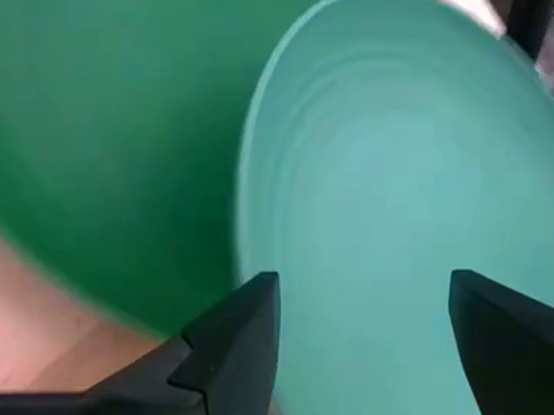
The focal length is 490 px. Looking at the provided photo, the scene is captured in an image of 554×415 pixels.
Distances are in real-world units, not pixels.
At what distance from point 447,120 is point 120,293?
0.142 meters

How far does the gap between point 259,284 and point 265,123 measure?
6.0cm

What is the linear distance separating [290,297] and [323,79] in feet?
0.237

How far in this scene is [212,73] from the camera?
0.699ft

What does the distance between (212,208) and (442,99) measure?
0.341 feet

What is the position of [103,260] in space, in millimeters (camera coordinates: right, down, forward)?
(-57, 18, 165)

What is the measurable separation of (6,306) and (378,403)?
120mm

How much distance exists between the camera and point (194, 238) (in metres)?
0.186

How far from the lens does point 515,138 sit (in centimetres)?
21.0

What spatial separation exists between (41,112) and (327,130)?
9.9cm

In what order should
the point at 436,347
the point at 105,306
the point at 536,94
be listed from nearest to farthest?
the point at 105,306 < the point at 436,347 < the point at 536,94

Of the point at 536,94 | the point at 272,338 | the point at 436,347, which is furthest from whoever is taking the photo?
the point at 536,94

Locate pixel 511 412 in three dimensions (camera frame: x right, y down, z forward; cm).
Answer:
(3.9, 3.4, 7.7)

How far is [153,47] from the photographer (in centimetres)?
20.2

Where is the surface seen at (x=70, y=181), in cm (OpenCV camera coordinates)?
(-7.0, -0.9, 17.0)

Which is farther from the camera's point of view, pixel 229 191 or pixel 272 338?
pixel 229 191

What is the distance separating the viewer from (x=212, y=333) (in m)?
0.073

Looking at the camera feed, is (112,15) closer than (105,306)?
No

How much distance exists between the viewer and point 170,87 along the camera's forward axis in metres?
0.201

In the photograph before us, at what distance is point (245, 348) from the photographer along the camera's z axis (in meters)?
0.077

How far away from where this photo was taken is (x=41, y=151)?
168 millimetres

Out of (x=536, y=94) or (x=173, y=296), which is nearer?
(x=173, y=296)

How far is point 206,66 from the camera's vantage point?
21.3 cm
